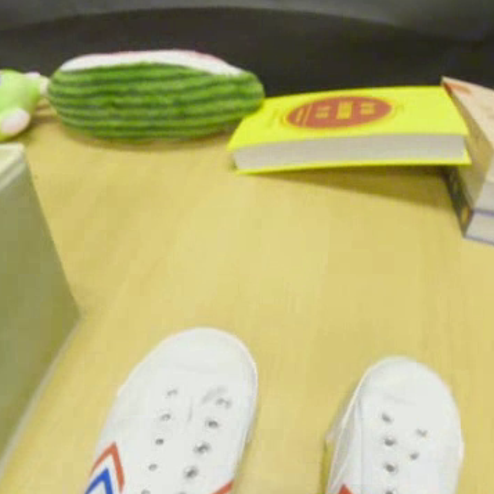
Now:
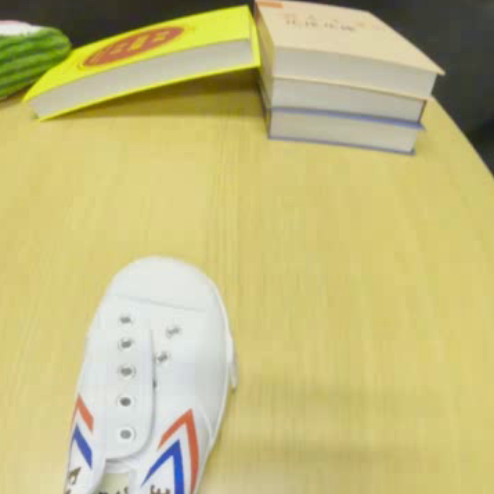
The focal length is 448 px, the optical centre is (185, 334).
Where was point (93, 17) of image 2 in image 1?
[280, 65]
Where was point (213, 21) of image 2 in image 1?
[418, 102]
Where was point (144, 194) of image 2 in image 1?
[367, 278]
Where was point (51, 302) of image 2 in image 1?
[289, 380]
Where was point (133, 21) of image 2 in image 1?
[324, 79]
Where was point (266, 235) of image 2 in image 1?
[474, 339]
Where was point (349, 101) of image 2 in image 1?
out of view
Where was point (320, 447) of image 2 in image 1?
out of view
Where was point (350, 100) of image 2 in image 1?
out of view
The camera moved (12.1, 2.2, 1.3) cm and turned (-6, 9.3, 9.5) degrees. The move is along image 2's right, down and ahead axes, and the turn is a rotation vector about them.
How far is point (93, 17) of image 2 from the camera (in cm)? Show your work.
Same point in image 1: (280, 65)
Lens distortion: too large to triangulate
Depth by eye ≈ 53.1 cm
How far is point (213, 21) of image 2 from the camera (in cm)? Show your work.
Same point in image 1: (418, 102)
Lens distortion: too large to triangulate
Depth by eye ≈ 40.1 cm
